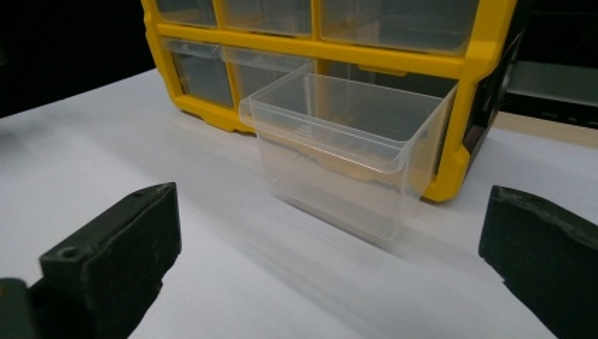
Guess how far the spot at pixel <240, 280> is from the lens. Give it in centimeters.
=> 21.5
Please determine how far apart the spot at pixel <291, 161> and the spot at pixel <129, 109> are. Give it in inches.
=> 14.8
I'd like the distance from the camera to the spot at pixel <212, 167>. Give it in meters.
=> 0.330
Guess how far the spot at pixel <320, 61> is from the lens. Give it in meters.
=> 0.263
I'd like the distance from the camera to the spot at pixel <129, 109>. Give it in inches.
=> 18.8
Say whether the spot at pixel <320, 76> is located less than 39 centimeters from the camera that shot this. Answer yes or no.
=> Yes
